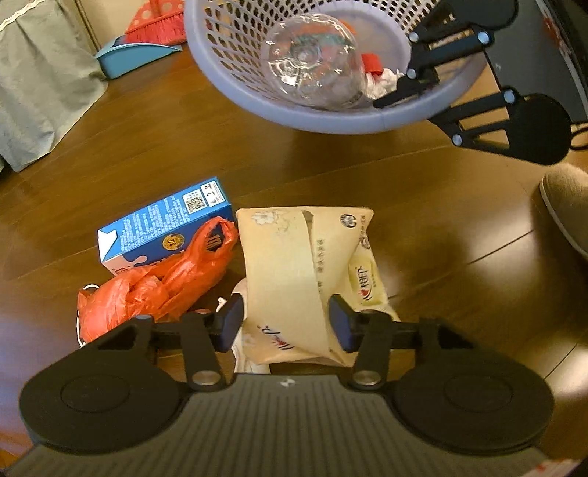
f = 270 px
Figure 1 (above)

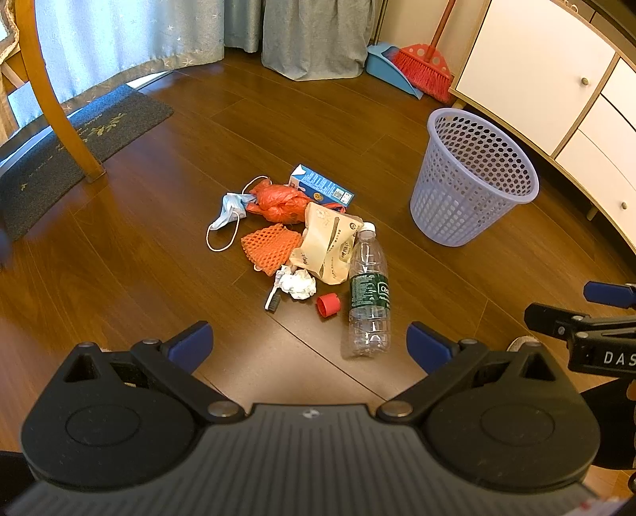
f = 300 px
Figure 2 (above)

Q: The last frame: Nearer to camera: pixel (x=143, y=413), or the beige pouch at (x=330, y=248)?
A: Pixel (x=143, y=413)
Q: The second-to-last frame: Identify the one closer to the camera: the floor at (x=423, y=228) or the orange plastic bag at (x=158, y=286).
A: The orange plastic bag
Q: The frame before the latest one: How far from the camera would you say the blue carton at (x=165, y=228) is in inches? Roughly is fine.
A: 8 in
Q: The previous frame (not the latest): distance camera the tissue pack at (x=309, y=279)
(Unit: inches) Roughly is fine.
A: 6 in
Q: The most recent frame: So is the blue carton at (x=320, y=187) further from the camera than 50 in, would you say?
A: No
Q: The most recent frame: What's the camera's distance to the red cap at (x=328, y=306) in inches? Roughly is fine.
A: 18 in
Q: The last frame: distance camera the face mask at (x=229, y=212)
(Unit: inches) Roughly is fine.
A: 21 in
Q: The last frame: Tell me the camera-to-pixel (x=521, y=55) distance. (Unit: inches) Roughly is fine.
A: 21 in
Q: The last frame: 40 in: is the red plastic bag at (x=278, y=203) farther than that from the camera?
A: No
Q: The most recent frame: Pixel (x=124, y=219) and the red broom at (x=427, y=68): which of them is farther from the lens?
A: The red broom at (x=427, y=68)
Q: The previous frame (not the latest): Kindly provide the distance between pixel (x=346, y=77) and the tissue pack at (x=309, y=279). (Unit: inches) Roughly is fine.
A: 5 in
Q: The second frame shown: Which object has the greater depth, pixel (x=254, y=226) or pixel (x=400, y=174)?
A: Pixel (x=400, y=174)
